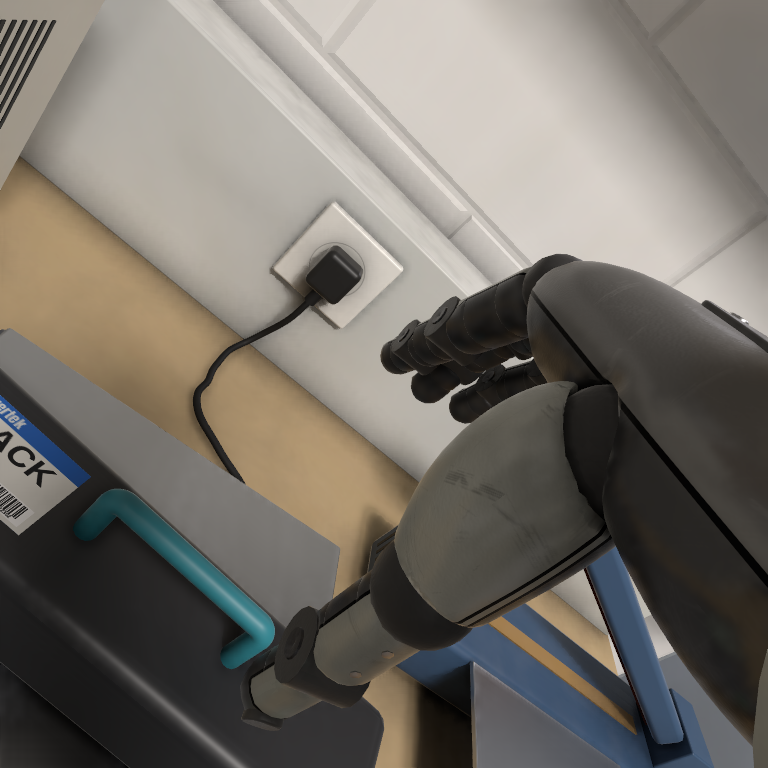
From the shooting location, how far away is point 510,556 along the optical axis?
7.8 cm

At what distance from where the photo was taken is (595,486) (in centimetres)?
7.3

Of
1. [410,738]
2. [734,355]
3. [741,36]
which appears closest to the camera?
[734,355]

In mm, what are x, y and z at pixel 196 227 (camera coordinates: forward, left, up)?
(517, 166, 138)

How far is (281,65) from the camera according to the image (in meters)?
0.538

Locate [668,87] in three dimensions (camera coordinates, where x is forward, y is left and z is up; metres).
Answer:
(0.518, -0.252, 0.263)

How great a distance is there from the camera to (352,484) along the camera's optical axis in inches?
21.96

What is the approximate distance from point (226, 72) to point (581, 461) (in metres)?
0.474

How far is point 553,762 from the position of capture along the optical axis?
42.3cm

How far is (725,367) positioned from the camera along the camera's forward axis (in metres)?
0.067

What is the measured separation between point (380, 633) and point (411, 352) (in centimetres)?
8.6

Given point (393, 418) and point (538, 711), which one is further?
point (393, 418)

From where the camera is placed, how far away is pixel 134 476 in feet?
1.077

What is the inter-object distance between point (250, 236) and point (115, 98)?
0.146 metres

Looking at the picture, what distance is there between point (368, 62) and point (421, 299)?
220 millimetres

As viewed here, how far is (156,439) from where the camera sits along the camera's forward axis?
355 millimetres

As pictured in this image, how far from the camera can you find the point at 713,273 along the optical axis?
0.598m

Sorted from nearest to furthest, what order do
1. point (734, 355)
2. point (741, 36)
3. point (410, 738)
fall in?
1. point (734, 355)
2. point (410, 738)
3. point (741, 36)

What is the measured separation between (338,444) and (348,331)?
11.4 centimetres

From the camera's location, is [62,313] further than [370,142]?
No

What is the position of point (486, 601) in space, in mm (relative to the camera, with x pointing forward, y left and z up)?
(83, -15, -31)

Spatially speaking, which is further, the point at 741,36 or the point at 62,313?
the point at 741,36

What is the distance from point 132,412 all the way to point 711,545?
13.84 inches
